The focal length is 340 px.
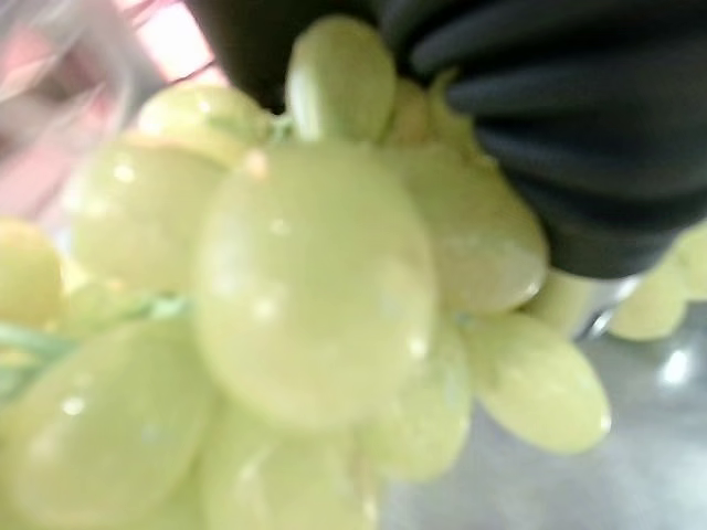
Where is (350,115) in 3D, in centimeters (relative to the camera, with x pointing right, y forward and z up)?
(-0.2, 6.8, 3.4)

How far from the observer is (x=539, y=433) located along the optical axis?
0.074 m

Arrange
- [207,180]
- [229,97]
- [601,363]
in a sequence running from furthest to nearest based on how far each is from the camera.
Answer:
[601,363], [229,97], [207,180]

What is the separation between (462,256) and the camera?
69 millimetres

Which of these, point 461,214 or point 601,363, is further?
point 601,363

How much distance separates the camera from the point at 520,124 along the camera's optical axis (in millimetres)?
58

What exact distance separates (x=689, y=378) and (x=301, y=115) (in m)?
0.137

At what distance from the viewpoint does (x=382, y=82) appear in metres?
0.068

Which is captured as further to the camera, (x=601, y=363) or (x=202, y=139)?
(x=601, y=363)

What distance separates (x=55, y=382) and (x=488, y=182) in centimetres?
8.0

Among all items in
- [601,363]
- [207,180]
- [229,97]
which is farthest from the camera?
[601,363]

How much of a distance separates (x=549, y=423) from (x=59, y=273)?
0.107 m

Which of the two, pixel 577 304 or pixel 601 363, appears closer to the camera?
pixel 577 304

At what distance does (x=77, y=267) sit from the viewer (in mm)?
65

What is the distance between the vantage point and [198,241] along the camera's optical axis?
0.187ft

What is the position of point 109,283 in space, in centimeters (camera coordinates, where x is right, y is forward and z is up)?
(-4.7, 6.5, 0.0)

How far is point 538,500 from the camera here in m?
0.105

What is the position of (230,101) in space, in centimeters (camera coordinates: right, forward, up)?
(-3.1, 8.2, 4.4)

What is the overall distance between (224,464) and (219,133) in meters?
0.066

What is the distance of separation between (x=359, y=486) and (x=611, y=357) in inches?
4.03

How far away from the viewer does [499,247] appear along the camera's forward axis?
0.232ft

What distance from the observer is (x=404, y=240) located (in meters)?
0.054

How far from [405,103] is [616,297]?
0.198ft
